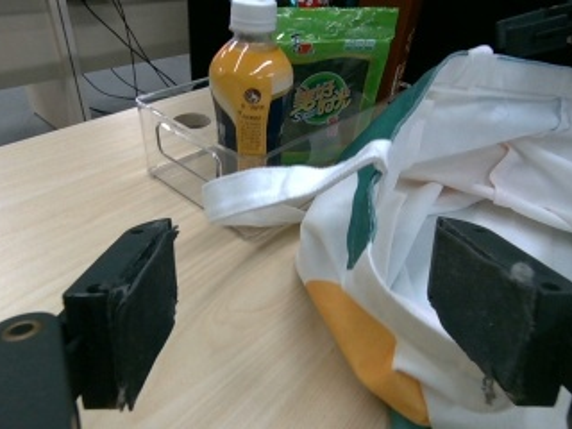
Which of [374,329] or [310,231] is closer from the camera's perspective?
[374,329]

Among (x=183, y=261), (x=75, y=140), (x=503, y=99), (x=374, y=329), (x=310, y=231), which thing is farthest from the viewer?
(x=75, y=140)

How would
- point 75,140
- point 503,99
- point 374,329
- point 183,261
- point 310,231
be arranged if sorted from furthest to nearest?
point 75,140
point 503,99
point 183,261
point 310,231
point 374,329

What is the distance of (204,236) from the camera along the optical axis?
32.2 cm

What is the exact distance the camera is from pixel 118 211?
33.9 centimetres

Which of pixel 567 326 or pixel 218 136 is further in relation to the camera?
pixel 218 136

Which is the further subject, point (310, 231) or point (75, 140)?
point (75, 140)

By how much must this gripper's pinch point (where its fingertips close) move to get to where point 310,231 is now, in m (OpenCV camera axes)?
(0.009, 0.003, 0.128)

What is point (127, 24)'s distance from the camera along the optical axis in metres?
1.517

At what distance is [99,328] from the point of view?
0.213ft

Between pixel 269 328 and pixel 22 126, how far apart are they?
2.051 meters

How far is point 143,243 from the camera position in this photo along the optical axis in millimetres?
82

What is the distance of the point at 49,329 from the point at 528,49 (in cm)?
37.7

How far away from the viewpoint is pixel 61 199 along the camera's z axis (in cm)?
34.5

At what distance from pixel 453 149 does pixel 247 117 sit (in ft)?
0.613

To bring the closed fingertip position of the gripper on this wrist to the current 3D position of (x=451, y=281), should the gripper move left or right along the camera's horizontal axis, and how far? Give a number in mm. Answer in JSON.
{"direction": "right", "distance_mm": 32}

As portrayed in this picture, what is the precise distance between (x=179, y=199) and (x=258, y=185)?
7.04 inches

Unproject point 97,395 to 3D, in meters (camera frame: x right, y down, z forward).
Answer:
(-0.034, 0.033, 0.069)

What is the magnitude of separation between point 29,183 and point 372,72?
33.9 cm

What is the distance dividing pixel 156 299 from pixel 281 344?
0.181 meters

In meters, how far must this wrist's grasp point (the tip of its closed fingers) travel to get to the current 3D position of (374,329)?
0.100

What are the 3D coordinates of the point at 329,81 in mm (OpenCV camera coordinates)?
(39, -121, 353)

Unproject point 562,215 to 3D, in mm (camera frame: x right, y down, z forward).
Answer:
(244, 1, 349)

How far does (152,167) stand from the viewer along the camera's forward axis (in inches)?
15.41

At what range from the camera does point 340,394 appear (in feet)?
0.738

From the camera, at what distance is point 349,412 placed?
0.217 metres

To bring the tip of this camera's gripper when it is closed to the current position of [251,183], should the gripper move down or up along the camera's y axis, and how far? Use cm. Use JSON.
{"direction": "up", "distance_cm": 2.4}
